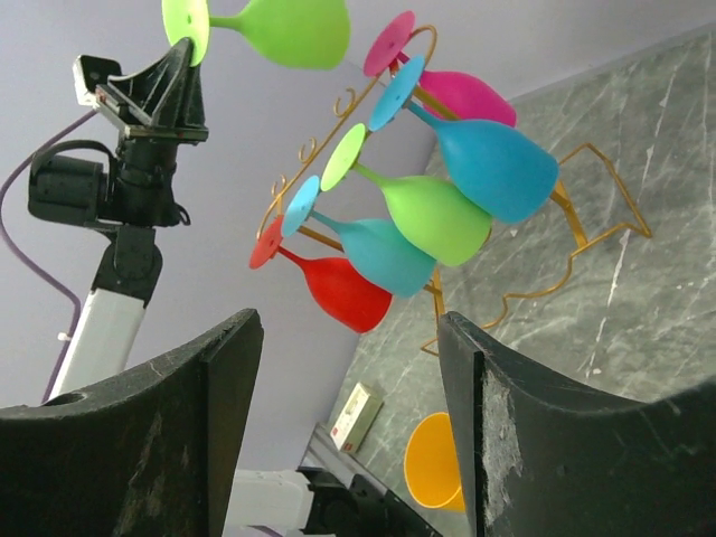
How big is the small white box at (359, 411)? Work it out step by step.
Real size: about 11.8 cm
Edge pixels: (339, 449), (371, 390)
Size in pixels = sqrt((371 - 339)^2 + (449 - 390)^2) = 67 px
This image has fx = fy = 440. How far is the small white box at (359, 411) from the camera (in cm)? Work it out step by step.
Distance = focal length * real size / size in pixels = 440 * 11.8 / 67 = 77.5 cm
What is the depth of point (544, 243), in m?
0.622
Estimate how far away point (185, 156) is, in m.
0.775
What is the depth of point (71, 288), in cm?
70.1
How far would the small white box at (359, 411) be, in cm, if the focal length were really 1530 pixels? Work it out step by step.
Distance = focal length * real size / size in pixels = 1530 * 11.8 / 67 = 269.5 cm
